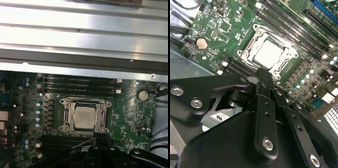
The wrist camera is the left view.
estimated depth of the motherboard at (128, 115) (cm):
28.2
true distance the metal rails at (93, 24) to the motherboard at (128, 115) (cm):
20.5
lens-to-metal rails at (93, 24) distance (cm):
29.4
